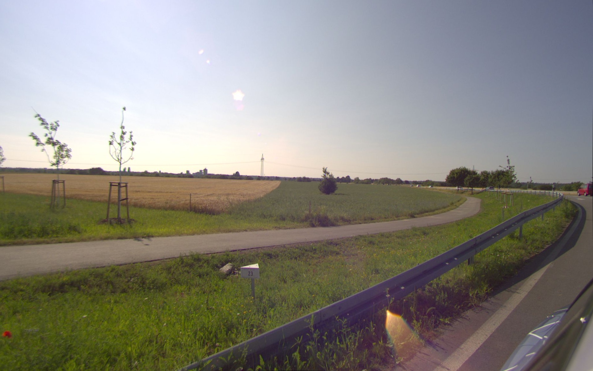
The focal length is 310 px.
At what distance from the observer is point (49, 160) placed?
1993 centimetres

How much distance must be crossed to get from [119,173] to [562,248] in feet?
51.2

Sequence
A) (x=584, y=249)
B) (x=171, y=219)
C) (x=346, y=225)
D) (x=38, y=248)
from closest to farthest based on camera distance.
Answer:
1. (x=584, y=249)
2. (x=38, y=248)
3. (x=171, y=219)
4. (x=346, y=225)

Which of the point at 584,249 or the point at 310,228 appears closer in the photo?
the point at 584,249

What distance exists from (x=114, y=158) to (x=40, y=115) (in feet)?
34.3

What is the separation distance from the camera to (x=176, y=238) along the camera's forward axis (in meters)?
10.1

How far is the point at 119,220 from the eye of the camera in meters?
13.6

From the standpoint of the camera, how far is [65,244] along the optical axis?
8.49 meters

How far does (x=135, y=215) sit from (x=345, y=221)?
11.9 metres

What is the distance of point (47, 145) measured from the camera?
64.2 feet

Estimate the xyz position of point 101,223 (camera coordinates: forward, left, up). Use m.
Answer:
(13.09, 8.15, -1.69)

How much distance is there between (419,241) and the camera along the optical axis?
12.4 meters

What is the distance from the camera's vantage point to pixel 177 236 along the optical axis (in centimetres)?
1041

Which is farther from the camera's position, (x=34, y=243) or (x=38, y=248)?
(x=34, y=243)

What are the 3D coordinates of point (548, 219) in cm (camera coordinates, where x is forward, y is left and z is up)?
(1098, -919, -130)

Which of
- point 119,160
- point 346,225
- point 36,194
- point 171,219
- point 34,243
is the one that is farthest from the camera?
point 36,194

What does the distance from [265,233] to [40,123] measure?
17.6 meters

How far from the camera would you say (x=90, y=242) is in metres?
8.93

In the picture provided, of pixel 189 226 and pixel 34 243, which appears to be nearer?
pixel 34 243

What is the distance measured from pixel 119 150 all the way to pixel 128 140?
911mm

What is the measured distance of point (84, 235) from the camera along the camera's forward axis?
32.1 ft

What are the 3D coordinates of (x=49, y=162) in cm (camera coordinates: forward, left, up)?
(1994, 1581, 119)

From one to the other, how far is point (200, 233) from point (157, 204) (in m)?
10.9
